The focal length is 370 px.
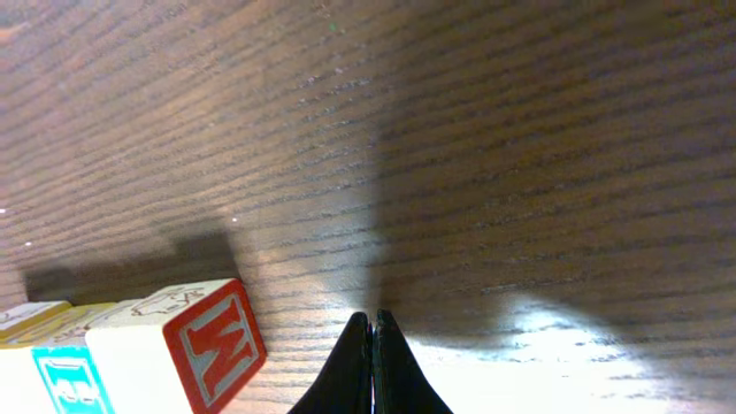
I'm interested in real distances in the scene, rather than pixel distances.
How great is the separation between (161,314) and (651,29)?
12.3 centimetres

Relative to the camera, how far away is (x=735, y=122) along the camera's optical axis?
6.5 cm

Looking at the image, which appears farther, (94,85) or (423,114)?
(94,85)

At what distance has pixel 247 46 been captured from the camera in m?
0.094

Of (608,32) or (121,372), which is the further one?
(121,372)

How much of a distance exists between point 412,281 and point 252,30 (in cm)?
7.4

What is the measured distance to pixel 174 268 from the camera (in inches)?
4.85

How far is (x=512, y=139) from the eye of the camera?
0.079 meters

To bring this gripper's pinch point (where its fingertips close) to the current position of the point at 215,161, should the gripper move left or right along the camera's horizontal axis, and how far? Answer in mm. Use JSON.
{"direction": "left", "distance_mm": 42}

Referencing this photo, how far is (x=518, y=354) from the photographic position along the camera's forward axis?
0.293 feet

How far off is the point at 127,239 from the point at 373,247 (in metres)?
0.090

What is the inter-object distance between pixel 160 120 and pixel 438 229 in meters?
0.087

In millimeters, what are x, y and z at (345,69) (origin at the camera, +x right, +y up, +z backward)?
(-4, 32, -87)

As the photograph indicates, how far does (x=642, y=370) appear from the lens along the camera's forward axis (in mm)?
80

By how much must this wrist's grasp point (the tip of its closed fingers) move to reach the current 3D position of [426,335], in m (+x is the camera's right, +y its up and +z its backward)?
(0.016, 0.001, -0.002)

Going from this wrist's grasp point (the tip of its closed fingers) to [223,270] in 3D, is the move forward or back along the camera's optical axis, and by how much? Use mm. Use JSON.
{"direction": "forward", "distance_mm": 21}

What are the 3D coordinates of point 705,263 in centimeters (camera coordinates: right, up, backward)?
(6.6, -1.1, -7.2)

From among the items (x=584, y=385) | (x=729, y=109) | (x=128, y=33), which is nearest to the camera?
(x=729, y=109)

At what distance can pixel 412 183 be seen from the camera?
88 mm

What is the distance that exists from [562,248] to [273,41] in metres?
0.083

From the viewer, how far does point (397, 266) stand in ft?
0.311

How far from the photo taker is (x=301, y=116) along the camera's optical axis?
94 millimetres

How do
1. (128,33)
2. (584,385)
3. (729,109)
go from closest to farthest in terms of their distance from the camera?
(729,109) → (584,385) → (128,33)

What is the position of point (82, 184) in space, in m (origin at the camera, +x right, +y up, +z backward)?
(-0.099, 0.007, -0.129)

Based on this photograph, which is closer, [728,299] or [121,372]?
[728,299]

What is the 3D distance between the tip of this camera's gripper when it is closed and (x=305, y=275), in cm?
2.5

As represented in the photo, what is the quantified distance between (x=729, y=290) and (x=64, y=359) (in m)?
0.161
